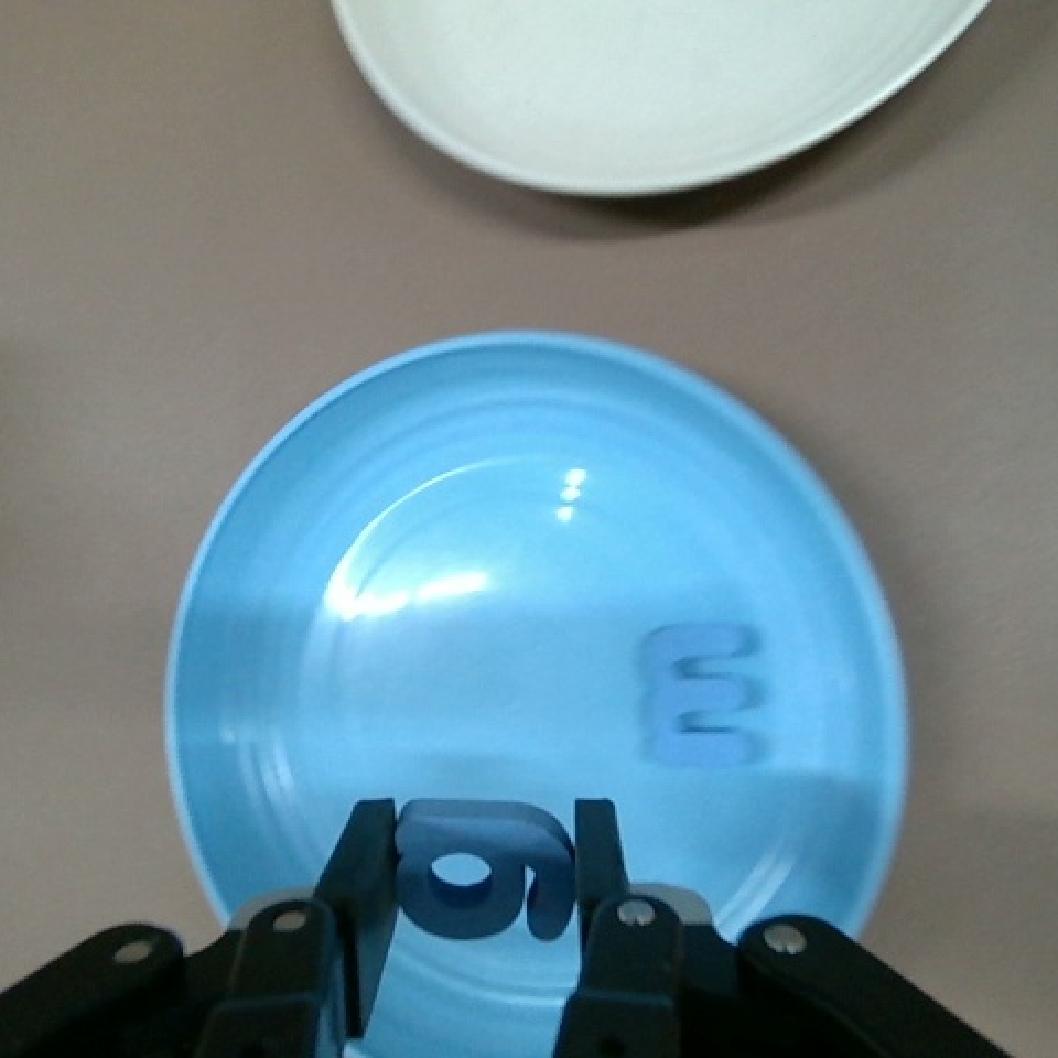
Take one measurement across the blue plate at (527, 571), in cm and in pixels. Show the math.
Real span ≈ 19.2 cm
Edges: (180, 616), (893, 644)
Span in pixels = √((893 - 180)² + (644 - 616)²) = 714 px
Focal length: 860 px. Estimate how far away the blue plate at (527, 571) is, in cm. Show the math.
Distance from the camera = focal length × real span / span in pixels = 860 × 19.2 / 714 = 23.1 cm
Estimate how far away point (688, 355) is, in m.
0.237
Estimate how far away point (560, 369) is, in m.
0.223
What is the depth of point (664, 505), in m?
0.230
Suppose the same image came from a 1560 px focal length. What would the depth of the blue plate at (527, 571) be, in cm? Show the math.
Distance from the camera = focal length × real span / span in pixels = 1560 × 19.2 / 714 = 41.9 cm
